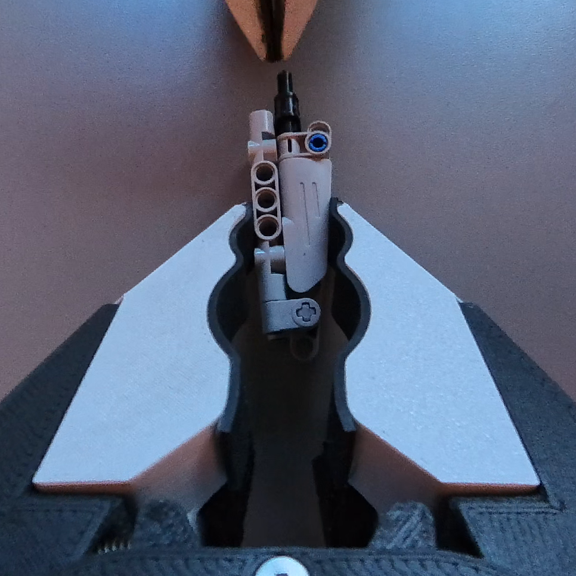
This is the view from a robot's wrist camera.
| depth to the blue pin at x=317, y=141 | 13.6 centimeters. |
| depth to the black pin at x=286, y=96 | 13.8 centimeters. |
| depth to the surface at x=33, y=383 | 8.1 centimeters. |
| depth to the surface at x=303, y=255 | 12.7 centimeters. |
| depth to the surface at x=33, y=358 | 14.8 centimeters. |
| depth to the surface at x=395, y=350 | 8.5 centimeters. |
